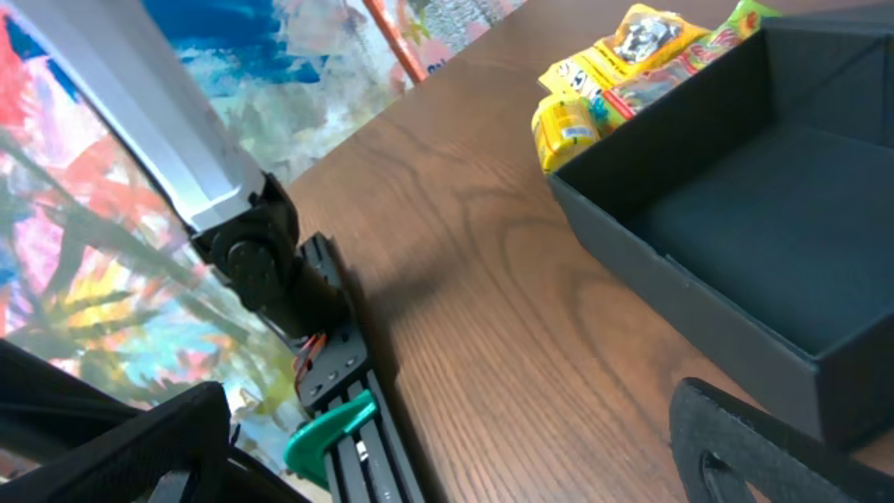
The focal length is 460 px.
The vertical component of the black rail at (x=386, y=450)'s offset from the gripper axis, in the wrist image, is 180 mm down.
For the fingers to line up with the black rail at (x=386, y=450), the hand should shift 39 mm to the left.
